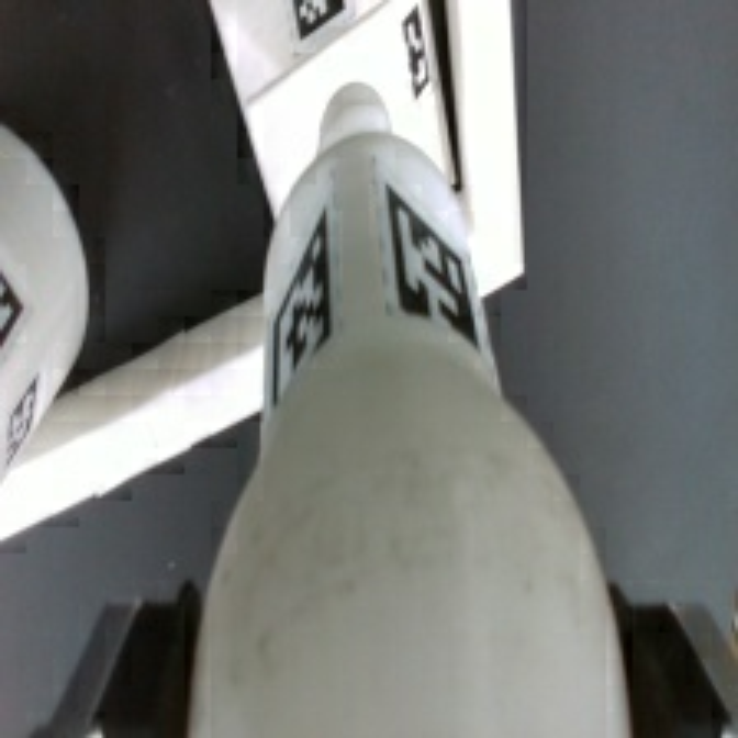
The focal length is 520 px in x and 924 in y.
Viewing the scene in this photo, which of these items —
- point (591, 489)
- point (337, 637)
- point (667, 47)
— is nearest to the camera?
point (337, 637)

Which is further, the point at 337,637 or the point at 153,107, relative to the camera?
the point at 153,107

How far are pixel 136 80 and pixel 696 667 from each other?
23.8 cm

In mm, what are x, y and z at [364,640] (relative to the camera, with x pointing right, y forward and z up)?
(-1, 61, -18)

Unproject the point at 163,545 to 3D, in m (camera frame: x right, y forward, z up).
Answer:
(-0.128, 0.318, -0.062)

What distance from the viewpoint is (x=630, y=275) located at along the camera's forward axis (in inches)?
11.54

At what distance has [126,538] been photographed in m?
0.313

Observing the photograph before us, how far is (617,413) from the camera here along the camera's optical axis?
32.4 cm

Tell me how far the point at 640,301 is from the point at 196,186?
245mm

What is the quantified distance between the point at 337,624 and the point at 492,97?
188mm

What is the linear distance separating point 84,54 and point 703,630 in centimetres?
25.0

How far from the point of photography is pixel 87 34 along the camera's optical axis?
0.737 ft

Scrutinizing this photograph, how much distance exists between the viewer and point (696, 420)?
332 millimetres

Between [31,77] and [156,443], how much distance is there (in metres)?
0.106

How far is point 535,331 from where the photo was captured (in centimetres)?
29.8

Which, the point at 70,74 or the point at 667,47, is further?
the point at 667,47

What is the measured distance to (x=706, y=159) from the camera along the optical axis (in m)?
0.276

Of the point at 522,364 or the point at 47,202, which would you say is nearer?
the point at 47,202

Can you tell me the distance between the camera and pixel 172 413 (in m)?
0.252

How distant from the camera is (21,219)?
0.730 feet

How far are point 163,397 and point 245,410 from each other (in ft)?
0.127

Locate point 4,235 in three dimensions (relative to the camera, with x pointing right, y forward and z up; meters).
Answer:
(-0.151, 0.213, 0.029)

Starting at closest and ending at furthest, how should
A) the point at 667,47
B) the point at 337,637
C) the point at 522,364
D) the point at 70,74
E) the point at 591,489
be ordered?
the point at 337,637 < the point at 70,74 < the point at 667,47 < the point at 522,364 < the point at 591,489
